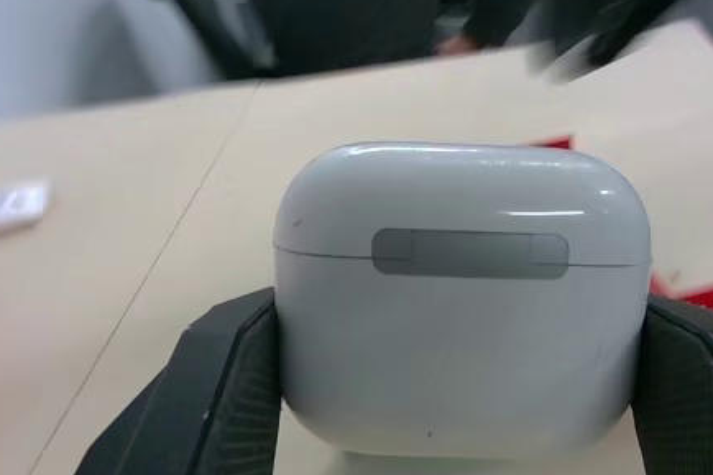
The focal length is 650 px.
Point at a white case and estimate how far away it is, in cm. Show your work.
Location: (464, 283)
Edge pixels: (276, 299), (644, 299)
Size in the image = 644 - 276 = 368 px
Real size ≈ 5.1 cm
Depth = focal length * real size / size in the image = 650 * 5.1 / 368 = 9.0 cm
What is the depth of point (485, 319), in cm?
8.6
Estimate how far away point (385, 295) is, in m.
0.086
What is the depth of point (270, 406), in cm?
8.9
